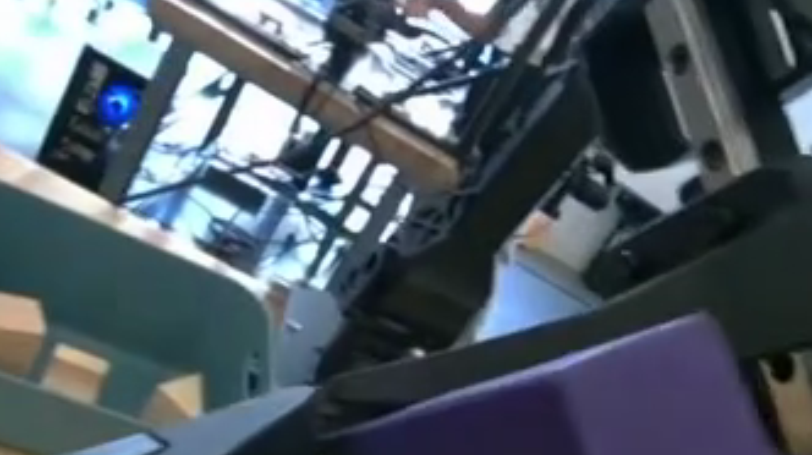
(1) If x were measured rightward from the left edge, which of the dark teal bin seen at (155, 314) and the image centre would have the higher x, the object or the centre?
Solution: the centre
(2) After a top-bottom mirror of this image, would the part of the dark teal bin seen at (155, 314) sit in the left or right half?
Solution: left
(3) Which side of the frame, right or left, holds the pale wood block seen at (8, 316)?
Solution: left
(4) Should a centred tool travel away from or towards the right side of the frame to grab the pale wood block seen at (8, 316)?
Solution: away from
